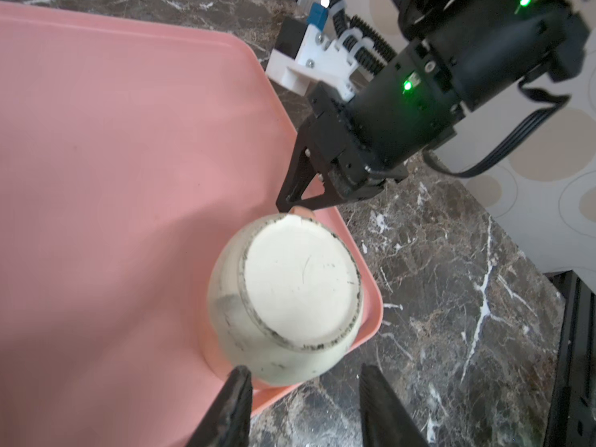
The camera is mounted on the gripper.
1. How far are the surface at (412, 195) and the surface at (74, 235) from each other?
14.3 inches
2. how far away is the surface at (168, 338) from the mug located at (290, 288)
4.6 inches
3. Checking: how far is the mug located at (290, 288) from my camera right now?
4.7 inches
